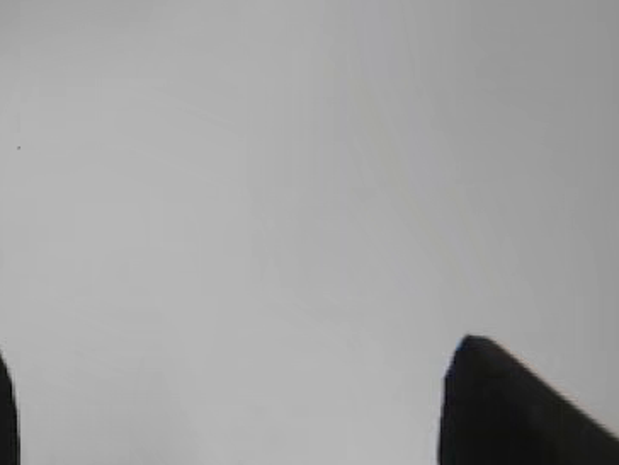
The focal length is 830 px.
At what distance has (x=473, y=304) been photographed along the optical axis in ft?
1.07

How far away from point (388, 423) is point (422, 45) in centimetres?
14.5

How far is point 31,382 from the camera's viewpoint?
1.005 ft

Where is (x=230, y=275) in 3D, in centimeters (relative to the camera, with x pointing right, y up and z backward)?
(-3.0, -1.6, -31.3)

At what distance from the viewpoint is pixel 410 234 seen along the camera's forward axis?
321mm

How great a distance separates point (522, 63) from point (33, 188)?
0.611 feet

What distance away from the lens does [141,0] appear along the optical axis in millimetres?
300

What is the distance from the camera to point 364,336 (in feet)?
1.06

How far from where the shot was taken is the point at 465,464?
0.374 ft

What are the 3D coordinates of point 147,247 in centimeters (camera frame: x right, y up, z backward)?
(-6.1, -0.6, -30.8)

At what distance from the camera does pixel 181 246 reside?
31.0 centimetres

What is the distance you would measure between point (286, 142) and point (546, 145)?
0.319ft

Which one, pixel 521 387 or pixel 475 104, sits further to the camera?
pixel 475 104

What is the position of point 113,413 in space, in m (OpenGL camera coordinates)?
(-0.075, -0.069, -0.312)

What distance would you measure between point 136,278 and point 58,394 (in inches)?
2.08

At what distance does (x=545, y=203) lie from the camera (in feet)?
1.06

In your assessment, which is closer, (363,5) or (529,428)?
(529,428)

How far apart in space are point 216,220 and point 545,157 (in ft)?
0.41

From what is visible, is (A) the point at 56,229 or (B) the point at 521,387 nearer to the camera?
(B) the point at 521,387

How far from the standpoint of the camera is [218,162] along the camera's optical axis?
1.014ft

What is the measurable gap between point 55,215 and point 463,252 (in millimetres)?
154
